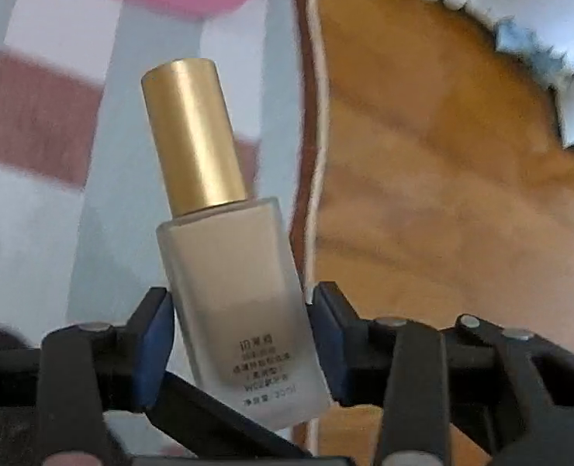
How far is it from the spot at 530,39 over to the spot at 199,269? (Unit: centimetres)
67.7 cm.
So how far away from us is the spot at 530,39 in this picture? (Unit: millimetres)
672 mm.
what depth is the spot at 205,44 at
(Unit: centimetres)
38.3 cm.
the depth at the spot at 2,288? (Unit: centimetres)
26.2 cm.
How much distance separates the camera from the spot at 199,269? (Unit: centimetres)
14.3 cm.
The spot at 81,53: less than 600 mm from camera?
Yes.
